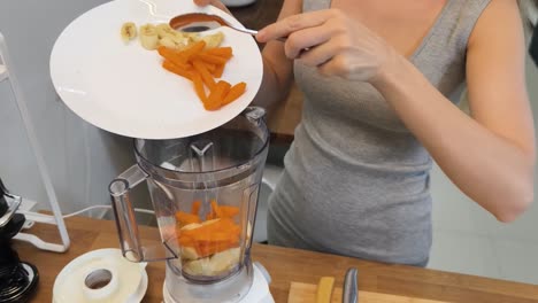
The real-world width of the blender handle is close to 3 centimeters.
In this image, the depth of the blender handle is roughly 107 centimeters.
